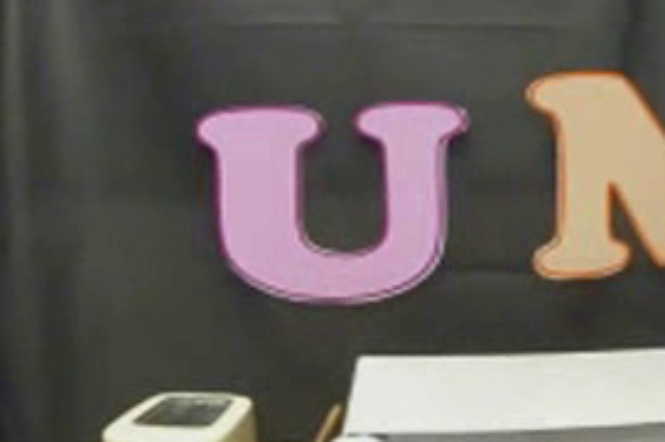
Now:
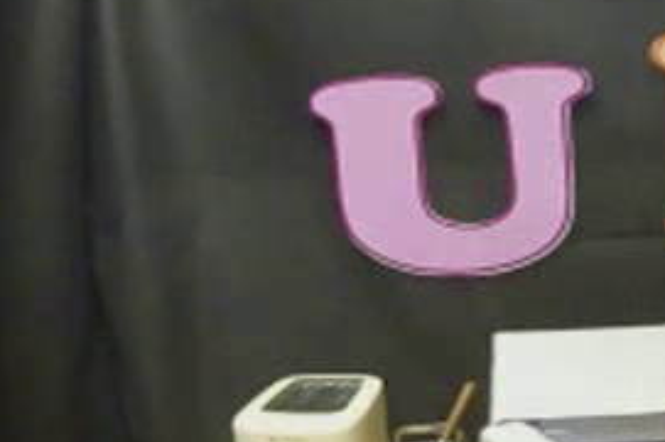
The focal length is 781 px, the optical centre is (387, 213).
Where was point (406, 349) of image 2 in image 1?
[273, 371]
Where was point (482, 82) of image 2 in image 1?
[363, 116]
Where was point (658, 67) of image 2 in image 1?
[534, 108]
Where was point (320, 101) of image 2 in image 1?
[207, 129]
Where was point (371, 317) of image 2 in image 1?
[241, 339]
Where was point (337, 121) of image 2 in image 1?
[222, 149]
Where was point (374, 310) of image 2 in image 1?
[244, 332]
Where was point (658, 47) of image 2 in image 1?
[535, 89]
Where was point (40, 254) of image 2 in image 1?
out of view
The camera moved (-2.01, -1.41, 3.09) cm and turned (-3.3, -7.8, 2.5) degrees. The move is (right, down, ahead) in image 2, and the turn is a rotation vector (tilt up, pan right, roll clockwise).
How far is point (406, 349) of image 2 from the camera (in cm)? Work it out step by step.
Same point in image 1: (273, 371)
Lens distortion: too large to triangulate
Depth: about 93.5 cm
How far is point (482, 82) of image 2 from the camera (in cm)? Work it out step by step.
Same point in image 1: (363, 116)
Lens distortion: too large to triangulate
Depth: about 88.2 cm
